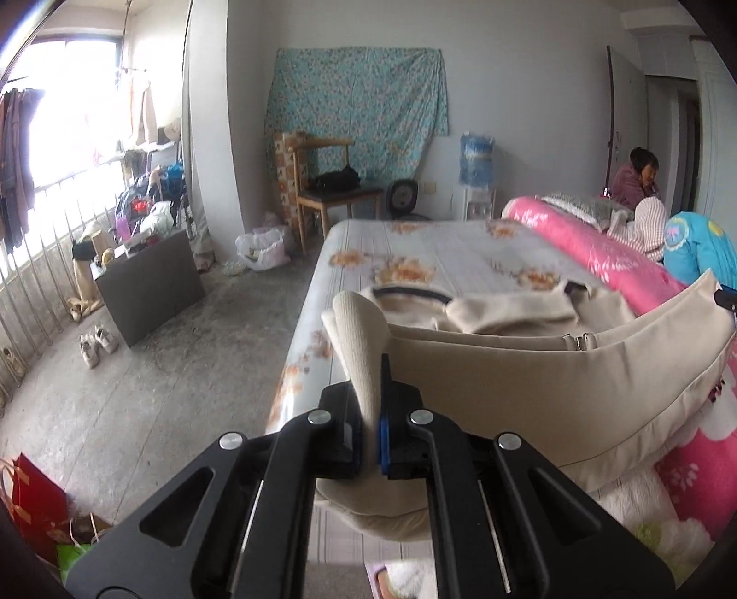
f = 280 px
Does the spot at pixel <274, 142> lie farther from the camera than the spot at pixel <140, 359>? Yes or no? yes
Can you tell me which is farther away, the spot at pixel <191, 385> or the spot at pixel <344, 151>? the spot at pixel <344, 151>
Depth estimate for the spot at pixel <491, 115>, please. Report lengths in meters. 1.76 m
Range to the spot at pixel <511, 452>, in meters? 0.06 m
If I'm looking through this camera, how far away is the spot at pixel <222, 253>, in meters? 1.72 m
How far from the spot at pixel <344, 151> is the spot at pixel <511, 452>, in meters? 1.88 m
